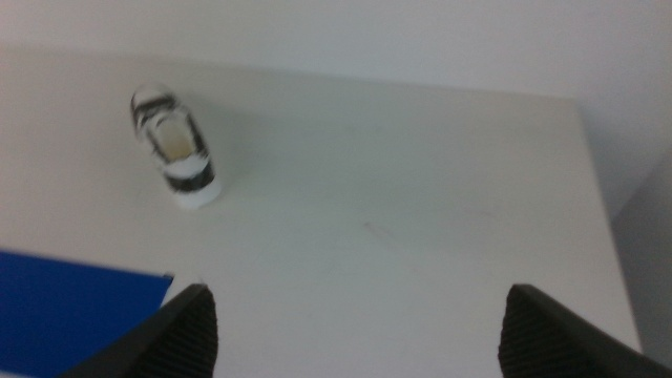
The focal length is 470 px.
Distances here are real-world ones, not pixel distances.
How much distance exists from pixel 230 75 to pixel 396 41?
20.3 centimetres

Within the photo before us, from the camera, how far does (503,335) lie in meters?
0.117

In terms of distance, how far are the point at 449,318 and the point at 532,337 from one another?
307mm

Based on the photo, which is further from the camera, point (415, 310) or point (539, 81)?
point (539, 81)

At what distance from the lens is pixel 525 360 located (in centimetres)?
10.5

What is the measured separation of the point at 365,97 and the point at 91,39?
351 millimetres

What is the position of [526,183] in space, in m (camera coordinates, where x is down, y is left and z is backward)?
(-0.005, -0.194, -0.487)

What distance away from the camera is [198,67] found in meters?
0.586

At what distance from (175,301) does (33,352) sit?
347 millimetres

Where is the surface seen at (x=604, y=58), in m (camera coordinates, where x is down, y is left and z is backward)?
(-0.144, -0.297, -0.529)

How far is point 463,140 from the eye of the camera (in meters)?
0.523

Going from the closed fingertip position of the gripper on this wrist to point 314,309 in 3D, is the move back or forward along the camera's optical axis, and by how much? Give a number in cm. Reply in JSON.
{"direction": "forward", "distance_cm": 27.7}

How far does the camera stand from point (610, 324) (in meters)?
0.396

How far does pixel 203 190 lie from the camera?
0.452 m

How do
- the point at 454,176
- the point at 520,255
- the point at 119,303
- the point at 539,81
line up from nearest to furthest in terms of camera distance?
the point at 119,303 < the point at 520,255 < the point at 454,176 < the point at 539,81

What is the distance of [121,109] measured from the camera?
0.538 metres

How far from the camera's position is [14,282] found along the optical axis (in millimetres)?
403

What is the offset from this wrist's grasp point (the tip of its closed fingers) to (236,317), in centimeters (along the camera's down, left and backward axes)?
(7.4, 8.8, -27.1)

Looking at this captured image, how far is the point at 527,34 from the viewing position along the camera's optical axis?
51.8 centimetres

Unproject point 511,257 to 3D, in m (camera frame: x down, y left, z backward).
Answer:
(0.063, -0.159, -0.431)

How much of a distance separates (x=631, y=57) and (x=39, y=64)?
68.8cm

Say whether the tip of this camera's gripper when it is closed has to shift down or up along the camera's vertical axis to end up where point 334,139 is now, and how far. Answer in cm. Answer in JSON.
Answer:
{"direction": "up", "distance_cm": 8.5}

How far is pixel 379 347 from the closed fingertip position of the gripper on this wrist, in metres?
0.277

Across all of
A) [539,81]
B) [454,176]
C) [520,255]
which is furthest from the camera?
[539,81]

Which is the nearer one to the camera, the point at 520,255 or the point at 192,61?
the point at 520,255

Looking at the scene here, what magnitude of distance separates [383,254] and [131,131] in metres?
0.305
